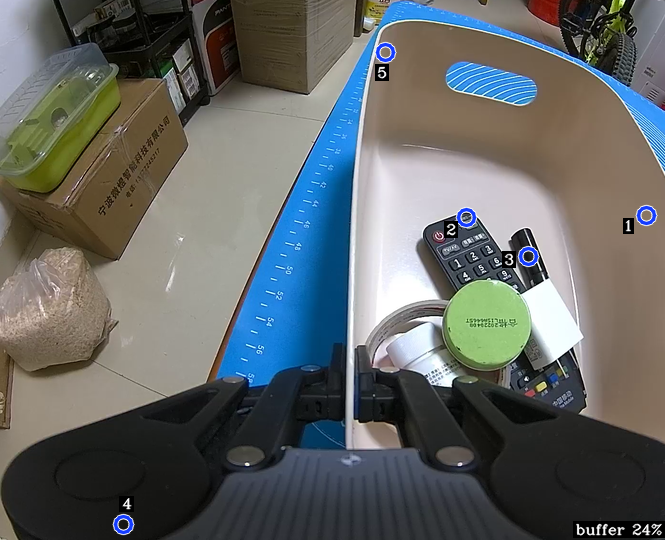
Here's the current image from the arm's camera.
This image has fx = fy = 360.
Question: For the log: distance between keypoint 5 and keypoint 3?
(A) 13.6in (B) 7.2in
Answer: (B)

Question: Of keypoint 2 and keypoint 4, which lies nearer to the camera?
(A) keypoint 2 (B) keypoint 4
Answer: (B)

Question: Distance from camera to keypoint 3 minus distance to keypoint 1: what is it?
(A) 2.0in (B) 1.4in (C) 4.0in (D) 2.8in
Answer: (D)

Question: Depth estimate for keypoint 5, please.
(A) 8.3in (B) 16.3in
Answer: (A)

